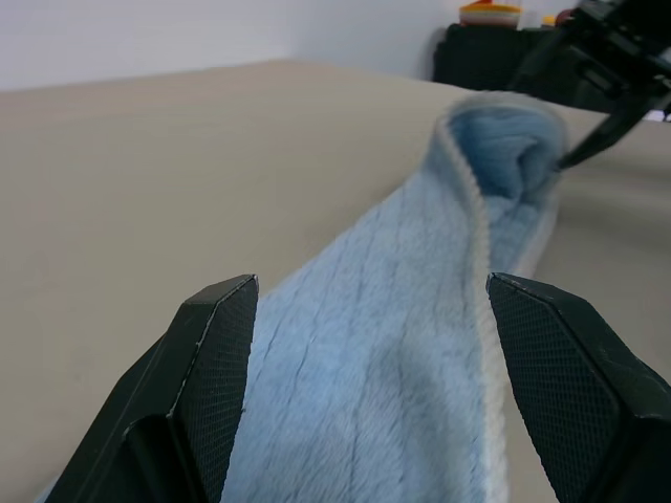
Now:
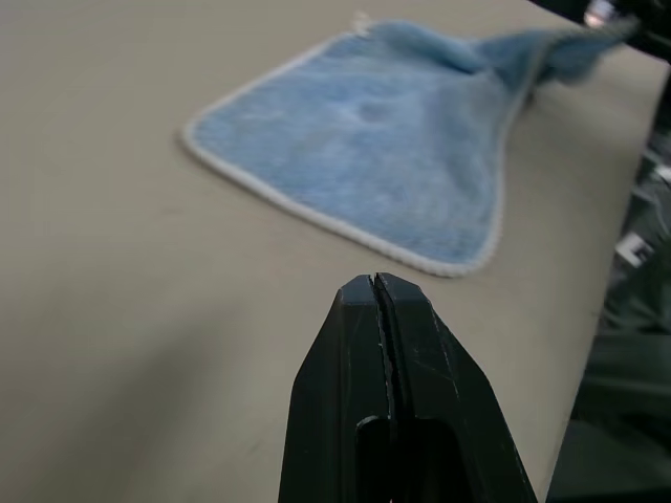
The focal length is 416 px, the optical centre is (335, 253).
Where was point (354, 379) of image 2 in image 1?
on the gripper
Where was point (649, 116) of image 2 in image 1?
out of view
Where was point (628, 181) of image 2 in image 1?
out of view
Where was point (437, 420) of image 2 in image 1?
on the gripper
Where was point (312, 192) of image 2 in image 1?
hidden
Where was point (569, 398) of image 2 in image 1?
out of view
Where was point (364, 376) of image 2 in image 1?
on the gripper
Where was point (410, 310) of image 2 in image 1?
on the gripper
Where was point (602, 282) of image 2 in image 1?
out of view
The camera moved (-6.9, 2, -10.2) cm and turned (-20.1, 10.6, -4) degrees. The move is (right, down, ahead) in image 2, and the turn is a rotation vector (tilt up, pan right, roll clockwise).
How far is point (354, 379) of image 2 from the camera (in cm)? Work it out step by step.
Same point in image 1: it moves with the camera, so can't triangulate
Depth by eye ≈ 6.2 cm
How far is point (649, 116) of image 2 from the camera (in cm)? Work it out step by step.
Same point in image 1: out of view, so can't triangulate
Depth by eye ≈ 44.6 cm
